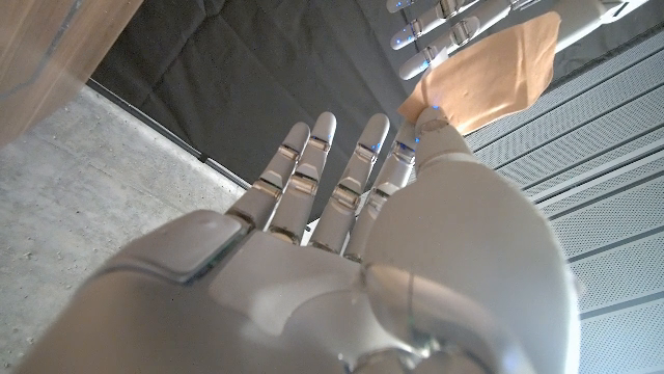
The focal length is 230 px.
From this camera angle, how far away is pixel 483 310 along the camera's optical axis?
45 millimetres

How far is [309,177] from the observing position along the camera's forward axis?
128mm

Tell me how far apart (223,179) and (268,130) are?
0.284 m

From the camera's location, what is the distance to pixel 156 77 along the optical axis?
65.8cm

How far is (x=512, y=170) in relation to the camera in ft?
4.473

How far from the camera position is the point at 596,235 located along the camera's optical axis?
1080mm

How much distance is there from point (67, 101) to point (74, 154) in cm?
12.7

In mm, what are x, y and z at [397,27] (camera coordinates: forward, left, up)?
(630, -169, 423)

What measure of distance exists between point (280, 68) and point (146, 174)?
1.625 ft

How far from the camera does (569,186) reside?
46.89 inches

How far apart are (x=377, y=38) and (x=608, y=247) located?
134.0 cm

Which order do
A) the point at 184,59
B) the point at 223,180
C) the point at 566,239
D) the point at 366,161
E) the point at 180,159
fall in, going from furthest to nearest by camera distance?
1. the point at 566,239
2. the point at 223,180
3. the point at 180,159
4. the point at 184,59
5. the point at 366,161

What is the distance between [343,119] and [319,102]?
10.5 centimetres

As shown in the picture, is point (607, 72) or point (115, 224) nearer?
point (115, 224)

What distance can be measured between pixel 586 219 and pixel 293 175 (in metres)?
1.584

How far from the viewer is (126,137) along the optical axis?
68.6 centimetres

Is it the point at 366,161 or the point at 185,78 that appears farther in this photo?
the point at 185,78

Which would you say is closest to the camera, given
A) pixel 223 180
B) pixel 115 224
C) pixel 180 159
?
pixel 115 224

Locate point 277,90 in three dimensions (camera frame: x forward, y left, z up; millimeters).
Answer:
(717, 182, 299)

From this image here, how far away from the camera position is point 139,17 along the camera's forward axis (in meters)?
0.566

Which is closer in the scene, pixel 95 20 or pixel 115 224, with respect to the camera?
pixel 95 20

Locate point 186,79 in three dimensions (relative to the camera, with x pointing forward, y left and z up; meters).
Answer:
(0.671, 0.436, 0.311)

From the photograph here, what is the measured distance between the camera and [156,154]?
2.439 ft
